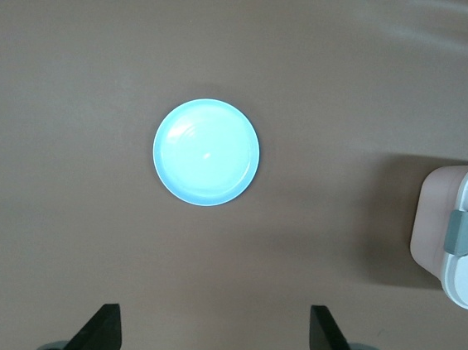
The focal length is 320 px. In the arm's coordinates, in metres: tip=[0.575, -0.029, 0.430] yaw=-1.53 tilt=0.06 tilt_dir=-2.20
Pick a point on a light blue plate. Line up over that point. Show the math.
Light blue plate: pixel (205, 144)
Where the gripper would land: (219, 207)
Error right in the image ≈ -0.020 m
Error up in the image ≈ 0.115 m
Image right, in the arm's axes = (cos(yaw), sin(yaw)) = (cos(-1.53), sin(-1.53)) = (0.041, -0.999)
Image up, in the arm's axes = (-sin(yaw), cos(yaw)) = (0.999, 0.041)
Move = error right × image right + error up × image up = -0.020 × (0.041, -0.999) + 0.115 × (0.999, 0.041) = (0.114, 0.025) m
Target = tip + move = (0.575, -0.029) + (0.114, 0.025) = (0.689, -0.004) m
Length of the move = √(0.114² + 0.025²) = 0.117 m
Already lined up (within 0.02 m)? 0.117 ≥ 0.02, so no
